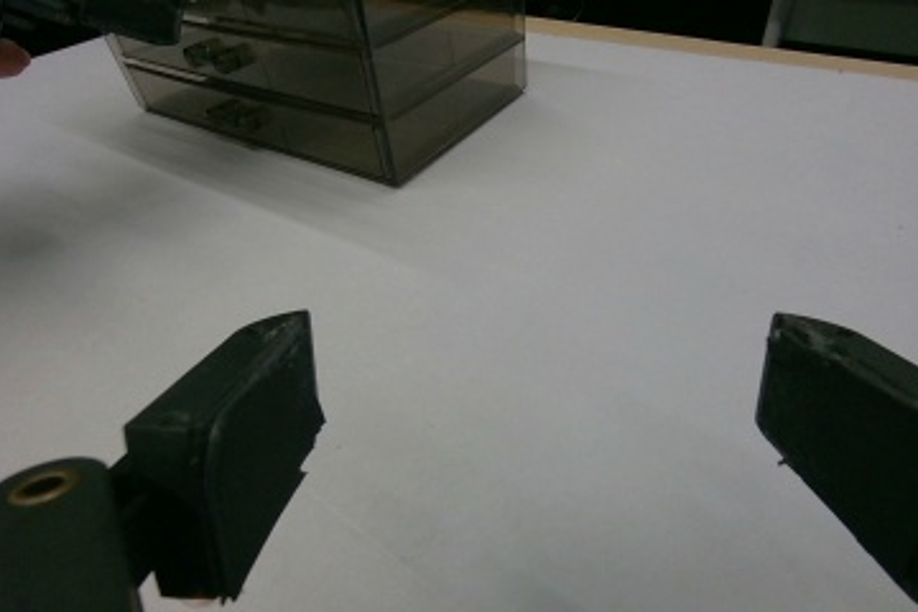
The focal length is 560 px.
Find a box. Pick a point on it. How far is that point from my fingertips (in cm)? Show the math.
Where the fingertips would meet: pixel (532, 337), depth ≈ 11.2 cm
Box: pixel (335, 77), depth ≈ 25.6 cm
Forward = object depth - fingertip depth = 25.6 - 11.2 = 14.4 cm
Right of the fingertips ≈ -8.0 cm
Down from the fingertips ≈ -11.2 cm
Straight-line distance = √(forward² + right² + down²) = √(14.4² + (-8.0)² + (-11.2)²) = 19.9 cm
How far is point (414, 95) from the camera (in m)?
0.27
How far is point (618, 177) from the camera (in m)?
0.28
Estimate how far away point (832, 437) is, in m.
0.08
